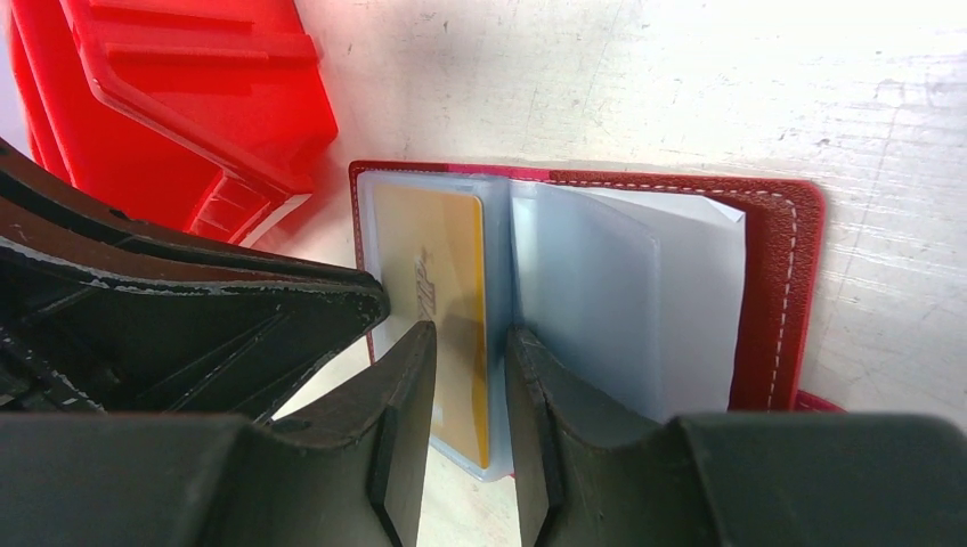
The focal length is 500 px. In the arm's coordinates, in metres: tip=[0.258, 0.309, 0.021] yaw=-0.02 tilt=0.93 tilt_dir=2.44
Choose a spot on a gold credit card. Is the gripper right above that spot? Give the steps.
Gold credit card: pixel (428, 268)
Where the gripper would land: (471, 332)
Error right in the image ≈ -0.019 m
Error up in the image ≈ 0.016 m
Image right, in the arm's axes = (cos(yaw), sin(yaw)) = (cos(-0.02), sin(-0.02)) = (1.000, -0.020)
Image up, in the arm's axes = (-sin(yaw), cos(yaw)) = (0.020, 1.000)
Move = error right · image right + error up · image up = -0.019 · (1.000, -0.020) + 0.016 · (0.020, 1.000) = (-0.019, 0.016) m
Goal = tip + move = (0.258, 0.309) + (-0.019, 0.016) = (0.239, 0.325) m
Length of the move = √((-0.019)² + 0.016²) = 0.025 m
Lined up (within 0.02 m)? 0.025 ≥ 0.02, so no
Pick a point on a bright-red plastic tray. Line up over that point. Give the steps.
Bright-red plastic tray: pixel (195, 92)
Where the gripper would land: (471, 332)
Error right in the image ≈ -0.090 m
Error up in the image ≈ 0.068 m
Image right, in the arm's axes = (cos(yaw), sin(yaw)) = (cos(-0.02), sin(-0.02)) = (1.000, -0.020)
Image up, in the arm's axes = (-sin(yaw), cos(yaw)) = (0.020, 1.000)
Move = error right · image right + error up · image up = -0.090 · (1.000, -0.020) + 0.068 · (0.020, 1.000) = (-0.089, 0.070) m
Goal = tip + move = (0.258, 0.309) + (-0.089, 0.070) = (0.169, 0.379) m
Length of the move = √((-0.089)² + 0.070²) = 0.113 m
Lined up to begin with (within 0.02 m)? 0.113 ≥ 0.02, so no
